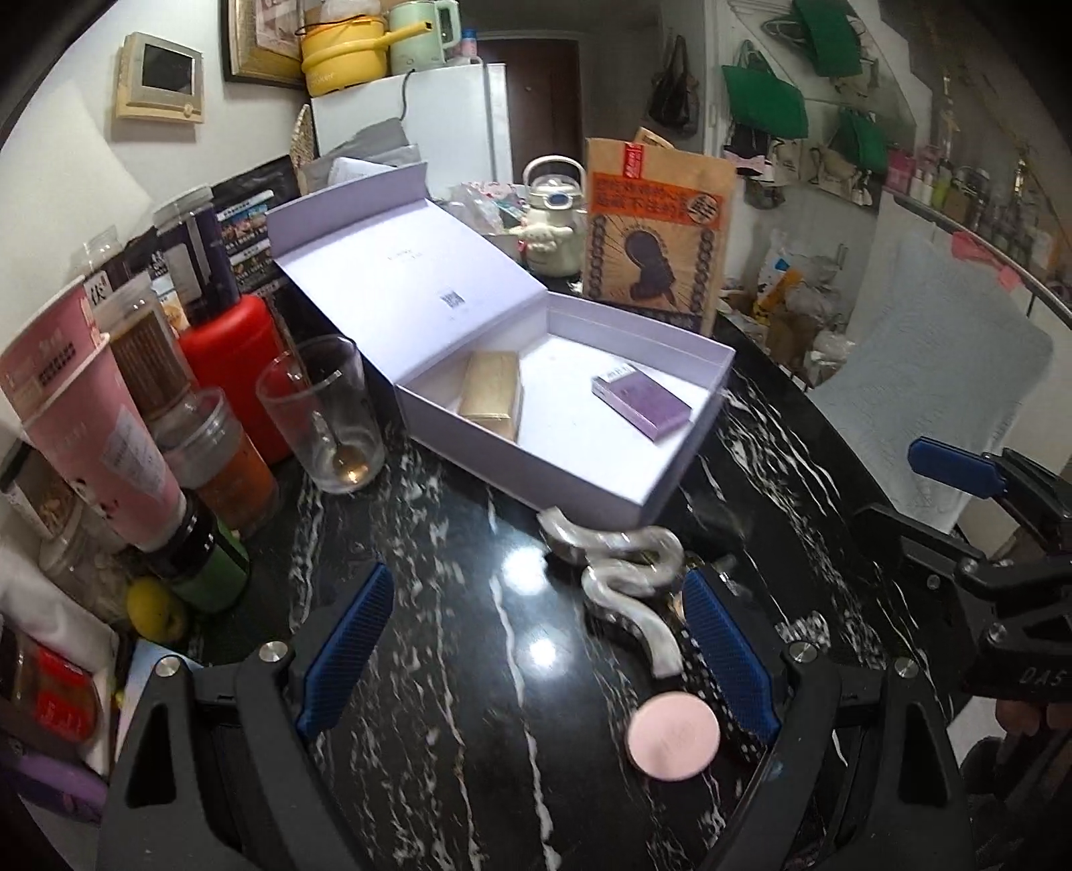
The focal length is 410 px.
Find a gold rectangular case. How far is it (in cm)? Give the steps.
Position in the image: (491, 396)
Edges: (461, 391), (521, 397)
Size in pixels = √((521 - 461)² + (397 - 391)²) = 60 px
Actual size ≈ 5.2 cm
Depth = focal length × actual size / size in pixels = 410 × 5.2 / 60 = 35.5 cm
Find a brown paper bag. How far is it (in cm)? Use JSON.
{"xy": [654, 228], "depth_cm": 36.5}
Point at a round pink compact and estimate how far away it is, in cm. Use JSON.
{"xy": [674, 738], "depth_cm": 16.6}
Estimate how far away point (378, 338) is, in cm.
33.9
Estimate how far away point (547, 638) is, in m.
0.23
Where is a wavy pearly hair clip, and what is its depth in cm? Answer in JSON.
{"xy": [627, 590], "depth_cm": 22.4}
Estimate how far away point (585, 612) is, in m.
0.24
